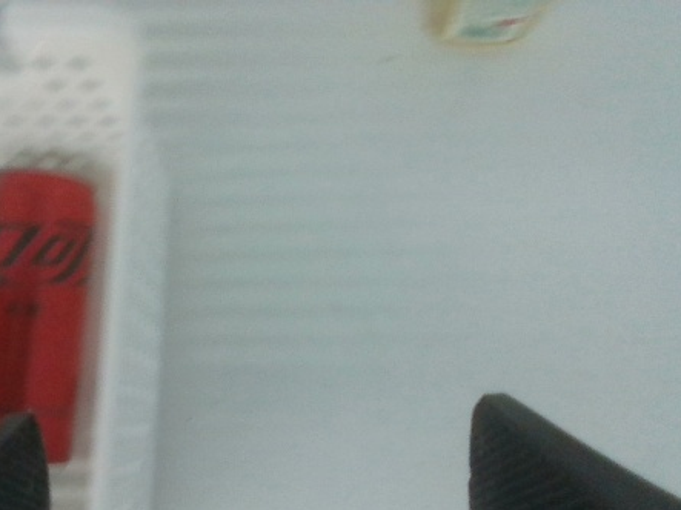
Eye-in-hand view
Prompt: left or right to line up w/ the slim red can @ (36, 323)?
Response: The lateral correction needed for the slim red can @ (36, 323) is to the left.

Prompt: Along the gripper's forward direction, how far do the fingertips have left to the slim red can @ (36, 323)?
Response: The remaining forward travel before the fingers are even with the slim red can @ (36, 323) is 192 millimeters.

